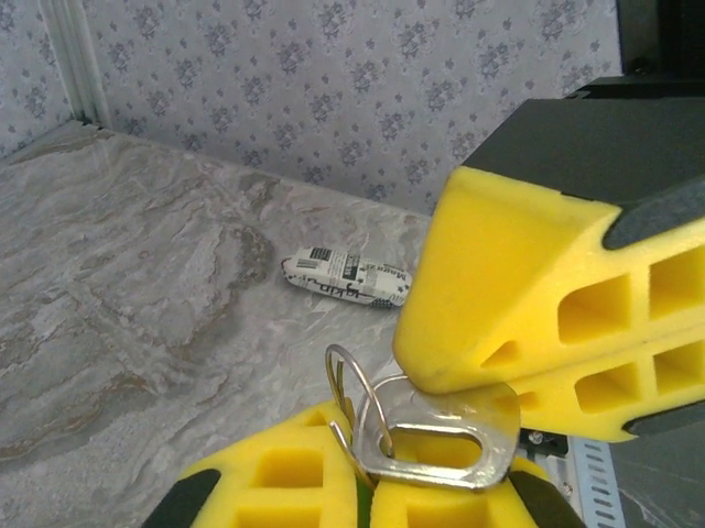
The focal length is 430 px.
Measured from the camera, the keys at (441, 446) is 70 millimeters away.
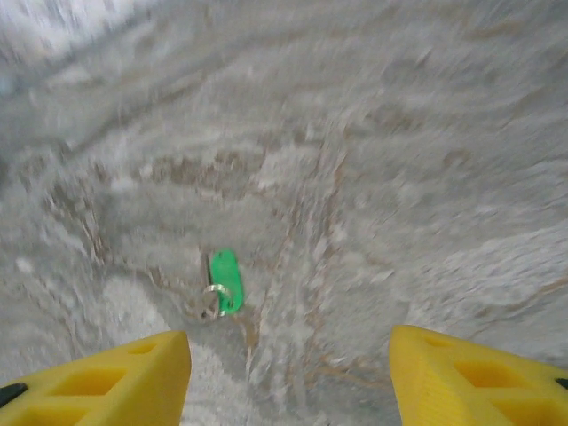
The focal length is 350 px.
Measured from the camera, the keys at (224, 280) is 263 millimeters away.
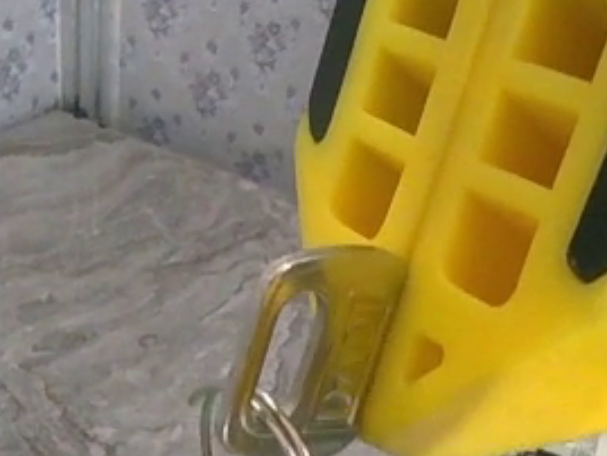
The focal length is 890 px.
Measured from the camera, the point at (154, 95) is 909 millimeters away.
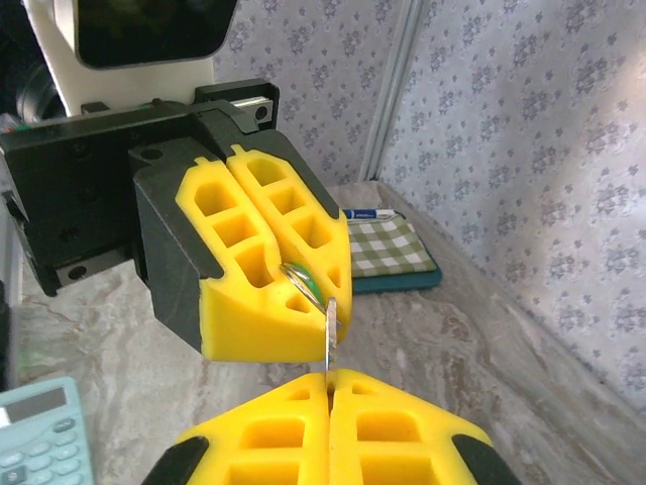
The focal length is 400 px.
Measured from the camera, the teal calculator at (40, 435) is 385 millimeters away.
